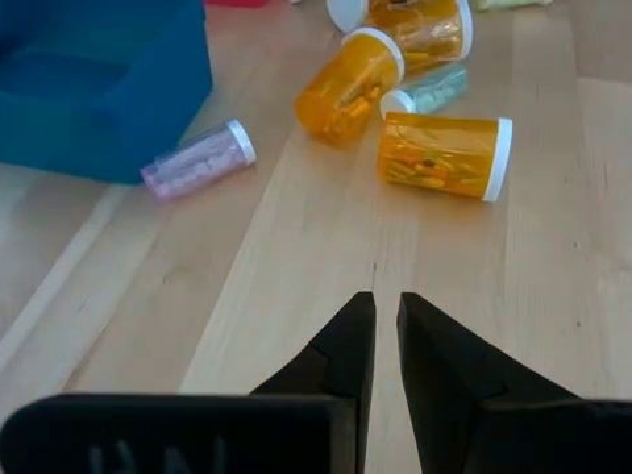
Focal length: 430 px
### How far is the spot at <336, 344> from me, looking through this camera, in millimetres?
~75 millimeters

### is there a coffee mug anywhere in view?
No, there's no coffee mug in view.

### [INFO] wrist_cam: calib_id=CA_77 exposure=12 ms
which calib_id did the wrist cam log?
The logged calib_id is CA_77.

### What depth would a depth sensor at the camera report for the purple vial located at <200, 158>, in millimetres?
~249 millimeters

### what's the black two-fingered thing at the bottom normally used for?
Gripping and picking up objects.

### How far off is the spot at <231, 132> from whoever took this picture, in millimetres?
~251 millimeters

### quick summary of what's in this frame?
Several orange bottles and smaller colored vials with white caps lie on a light wood surface near a blue bin, with black gripper fingers in the foreground.

